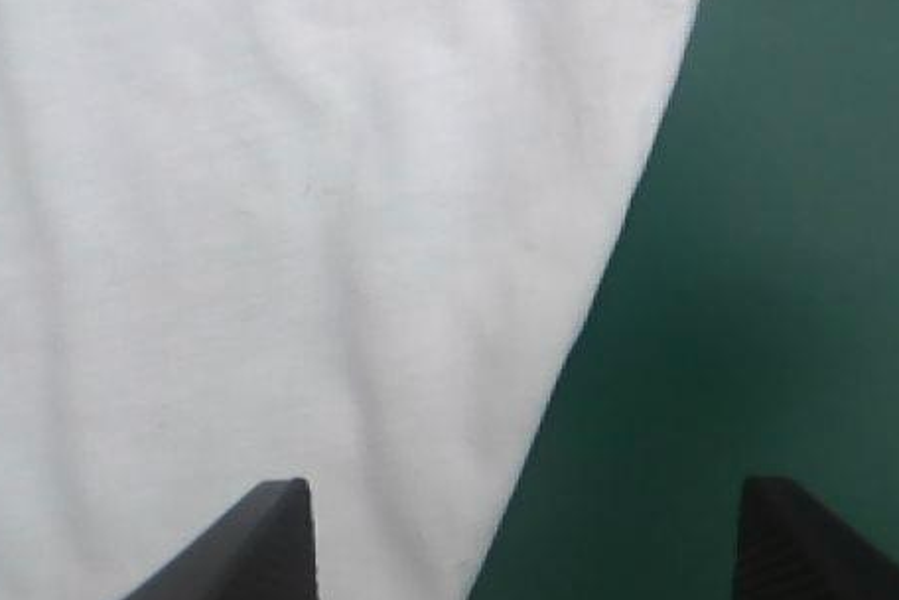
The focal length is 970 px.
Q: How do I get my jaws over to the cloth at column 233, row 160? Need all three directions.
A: The hand-frame displacement from the fingertips to the cloth at column 233, row 160 is 54 millimeters left, 31 millimeters up and 80 millimeters forward.
